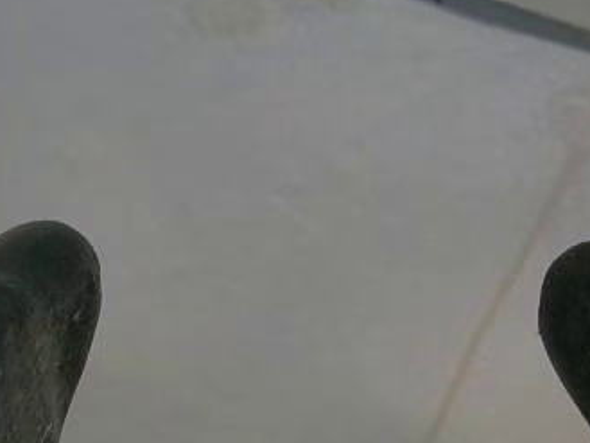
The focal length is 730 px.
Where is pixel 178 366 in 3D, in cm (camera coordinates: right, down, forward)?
(-7.1, 8.8, 44.3)

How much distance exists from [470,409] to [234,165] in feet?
0.853

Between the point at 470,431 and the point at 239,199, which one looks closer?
the point at 239,199

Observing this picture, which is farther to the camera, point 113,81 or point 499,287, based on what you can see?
point 499,287

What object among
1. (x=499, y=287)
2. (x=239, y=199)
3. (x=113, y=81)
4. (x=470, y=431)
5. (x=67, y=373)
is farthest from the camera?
(x=470, y=431)

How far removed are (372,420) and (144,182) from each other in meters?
0.238

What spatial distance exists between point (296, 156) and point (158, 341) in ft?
0.457

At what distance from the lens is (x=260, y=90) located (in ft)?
1.196

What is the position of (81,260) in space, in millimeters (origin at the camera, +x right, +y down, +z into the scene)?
(-28, 5, 95)

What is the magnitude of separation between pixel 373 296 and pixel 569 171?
0.448ft

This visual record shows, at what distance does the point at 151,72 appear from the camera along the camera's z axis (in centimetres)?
34.8

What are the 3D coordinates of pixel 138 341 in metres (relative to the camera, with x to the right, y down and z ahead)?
(-0.092, 0.070, 0.428)

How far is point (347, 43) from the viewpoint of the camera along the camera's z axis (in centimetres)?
36.2

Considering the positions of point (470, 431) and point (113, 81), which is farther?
point (470, 431)

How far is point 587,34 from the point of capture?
38.7 cm

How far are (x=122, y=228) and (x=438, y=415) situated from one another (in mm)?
263

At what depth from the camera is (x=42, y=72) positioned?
33.7cm

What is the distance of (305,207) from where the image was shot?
1.332 feet

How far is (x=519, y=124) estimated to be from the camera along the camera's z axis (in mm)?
407

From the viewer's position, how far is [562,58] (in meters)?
0.391

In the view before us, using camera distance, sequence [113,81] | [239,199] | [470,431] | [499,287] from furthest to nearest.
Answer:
[470,431]
[499,287]
[239,199]
[113,81]

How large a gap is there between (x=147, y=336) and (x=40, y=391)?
1.166ft

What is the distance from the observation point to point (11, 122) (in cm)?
34.7
